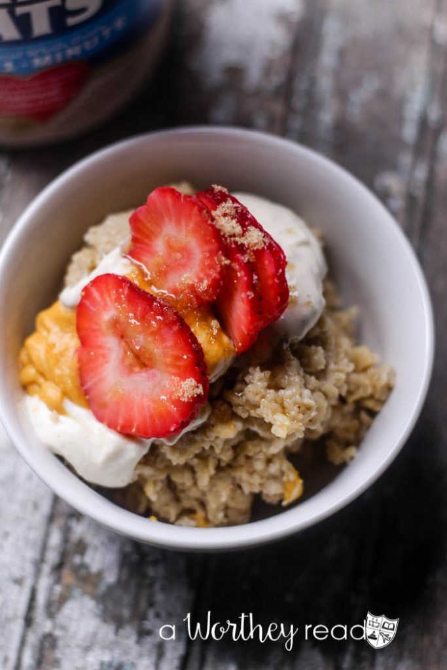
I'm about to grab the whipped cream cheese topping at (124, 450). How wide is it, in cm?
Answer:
4.9cm, roughly.
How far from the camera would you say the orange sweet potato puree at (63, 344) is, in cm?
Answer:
Close to 30.6cm.
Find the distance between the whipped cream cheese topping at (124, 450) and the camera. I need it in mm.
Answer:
Somewhere near 298mm.
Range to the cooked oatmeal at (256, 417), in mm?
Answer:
It's about 303mm away.
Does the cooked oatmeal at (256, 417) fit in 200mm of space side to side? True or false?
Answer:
true
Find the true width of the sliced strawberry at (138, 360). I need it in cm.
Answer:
3.1cm or so.
